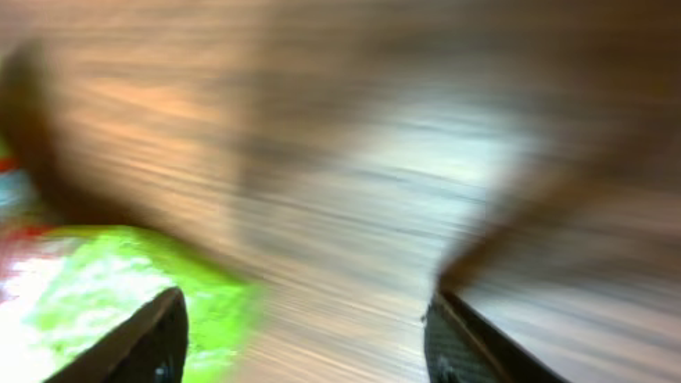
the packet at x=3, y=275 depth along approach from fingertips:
1.8 cm
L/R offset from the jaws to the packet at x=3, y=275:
7.7 cm left
